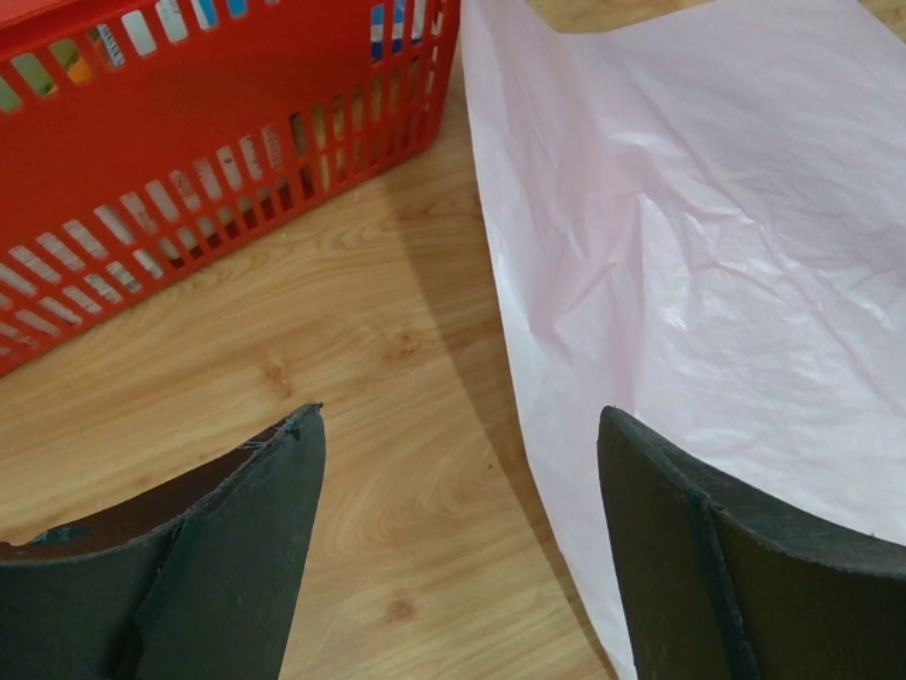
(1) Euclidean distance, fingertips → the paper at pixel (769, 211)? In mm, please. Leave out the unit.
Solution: 435
